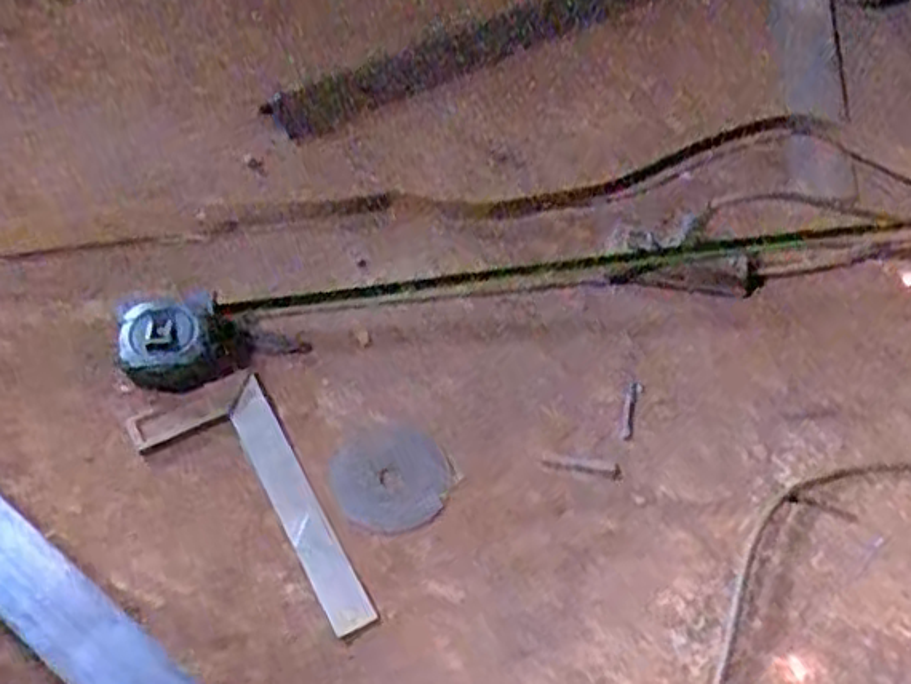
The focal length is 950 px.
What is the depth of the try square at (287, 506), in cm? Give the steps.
Edges: (212, 385), (341, 638)
Actual size ≈ 17.9 cm
Size in the image = √((341 - 212)² + (638 - 385)²) = 284 px
Distance = focal length · actual size / size in the image = 950 · 17.9 / 284 = 59.9 cm
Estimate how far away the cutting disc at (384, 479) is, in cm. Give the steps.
Edges: (328, 477), (455, 477)
Actual size ≈ 8.0 cm
Size in the image = 455 - 328 = 127 px
Distance = focal length · actual size / size in the image = 950 · 8.0 / 127 = 59.8 cm
